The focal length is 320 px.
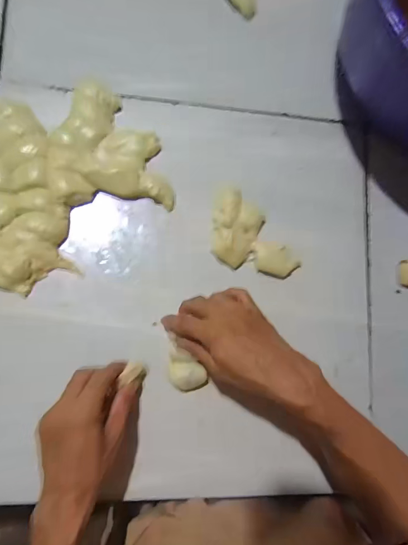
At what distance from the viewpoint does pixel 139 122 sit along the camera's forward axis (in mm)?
445

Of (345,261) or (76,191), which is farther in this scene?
(345,261)

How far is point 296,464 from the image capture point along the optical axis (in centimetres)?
39.6

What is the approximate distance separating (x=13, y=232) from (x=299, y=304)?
366mm

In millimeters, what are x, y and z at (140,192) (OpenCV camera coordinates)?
(-78, -98, 408)

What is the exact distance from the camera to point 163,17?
0.70 meters

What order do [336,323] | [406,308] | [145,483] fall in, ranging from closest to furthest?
[145,483]
[336,323]
[406,308]

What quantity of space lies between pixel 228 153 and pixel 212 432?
1.255ft

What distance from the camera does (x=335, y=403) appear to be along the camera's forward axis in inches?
11.39

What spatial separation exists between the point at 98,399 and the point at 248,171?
0.35 meters

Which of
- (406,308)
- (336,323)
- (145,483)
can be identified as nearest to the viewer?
(145,483)

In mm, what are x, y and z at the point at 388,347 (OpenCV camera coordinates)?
(309, 126, 529)

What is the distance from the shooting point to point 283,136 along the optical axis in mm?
456

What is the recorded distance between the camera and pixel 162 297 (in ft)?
1.48

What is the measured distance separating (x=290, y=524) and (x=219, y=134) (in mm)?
486

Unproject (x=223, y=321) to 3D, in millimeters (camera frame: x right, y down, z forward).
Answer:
(19, 49, 319)

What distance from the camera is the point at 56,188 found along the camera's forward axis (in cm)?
39.3

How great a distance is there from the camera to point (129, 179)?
0.41m

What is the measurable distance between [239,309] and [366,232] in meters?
0.24

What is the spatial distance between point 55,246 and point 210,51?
0.59 meters

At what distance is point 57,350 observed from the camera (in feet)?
1.29

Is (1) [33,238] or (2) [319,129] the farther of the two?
(2) [319,129]

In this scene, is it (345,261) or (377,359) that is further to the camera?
(377,359)
